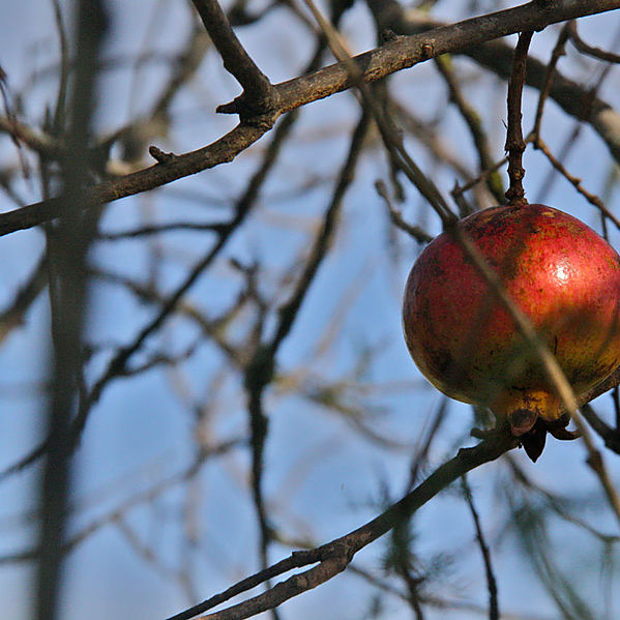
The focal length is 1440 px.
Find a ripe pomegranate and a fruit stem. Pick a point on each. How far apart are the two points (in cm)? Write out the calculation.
Ripe pomegranate: at (540, 290), depth ≈ 50.5 cm
Fruit stem: at (514, 121), depth ≈ 54.4 cm
Gap in the image plane ≈ 6.5 cm
Depth gap = 54.4 − 50.5 = 3.9 cm
Distance = √(gap in the image plane² + depth gap²) = √(6.5² + 3.9²) = 7.6 cm
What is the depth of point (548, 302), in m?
0.504
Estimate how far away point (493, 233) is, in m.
0.520
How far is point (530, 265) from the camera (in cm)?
50.7
